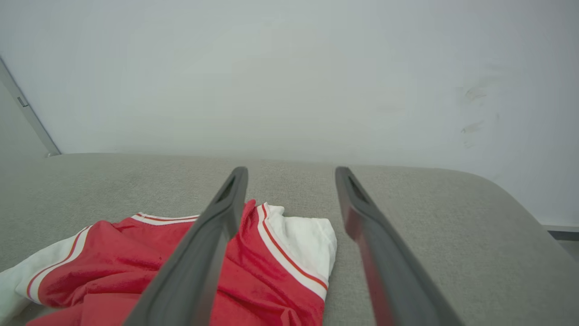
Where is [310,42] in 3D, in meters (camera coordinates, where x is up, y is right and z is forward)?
(0.263, 0.052, 0.493)

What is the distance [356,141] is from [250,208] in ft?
1.274

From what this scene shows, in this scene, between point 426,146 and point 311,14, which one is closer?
point 311,14

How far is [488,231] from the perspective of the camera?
0.290 meters

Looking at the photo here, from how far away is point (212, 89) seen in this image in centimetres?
59.0

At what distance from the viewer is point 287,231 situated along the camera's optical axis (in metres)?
0.279

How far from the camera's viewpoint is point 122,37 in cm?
56.3

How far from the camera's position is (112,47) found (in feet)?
1.909

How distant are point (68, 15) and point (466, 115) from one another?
3.446 feet

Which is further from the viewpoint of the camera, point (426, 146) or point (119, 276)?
point (426, 146)

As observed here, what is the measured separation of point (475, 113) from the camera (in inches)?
19.83

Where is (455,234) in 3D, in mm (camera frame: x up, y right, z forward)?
(-100, 224, 287)

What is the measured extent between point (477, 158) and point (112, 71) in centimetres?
102.5

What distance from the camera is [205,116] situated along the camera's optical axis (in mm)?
636

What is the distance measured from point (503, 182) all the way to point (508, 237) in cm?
41.4

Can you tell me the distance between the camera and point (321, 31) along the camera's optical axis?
0.479m

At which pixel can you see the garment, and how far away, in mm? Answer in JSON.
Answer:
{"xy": [272, 272], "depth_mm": 236}

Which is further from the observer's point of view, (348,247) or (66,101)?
(66,101)
